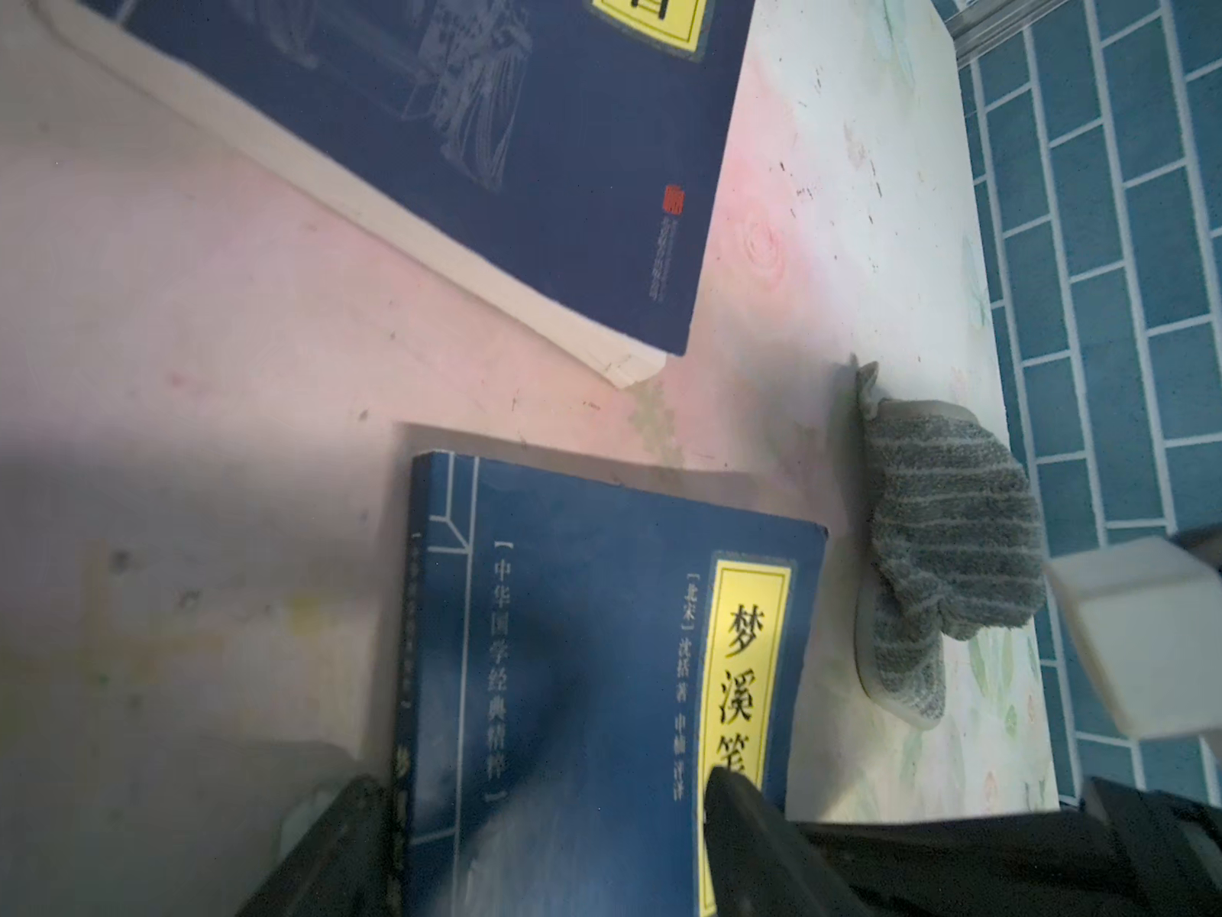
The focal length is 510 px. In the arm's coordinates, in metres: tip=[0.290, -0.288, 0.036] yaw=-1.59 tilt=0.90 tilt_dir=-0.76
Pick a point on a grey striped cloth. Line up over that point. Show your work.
Grey striped cloth: at (942, 546)
Where the gripper would land: (521, 768)
Gap right in the image ≈ 0.211 m
Gap up in the image ≈ 0.044 m
Image right, in the arm's axes = (cos(yaw), sin(yaw)) = (cos(-1.59), sin(-1.59)) = (-0.019, -1.000)
Image up, in the arm's axes = (-sin(yaw), cos(yaw)) = (1.000, -0.019)
Move = gap right * image right + gap up * image up = 0.211 * (-0.019, -1.000) + 0.044 * (1.000, -0.019) = (0.040, -0.212) m
Goal = tip + move = (0.290, -0.288) + (0.040, -0.212) = (0.330, -0.500) m
Length of the move = sqrt(0.040^2 + (-0.212)^2) = 0.216 m
Lined up before moving (within 0.02 m)? 0.216 >= 0.02, so no
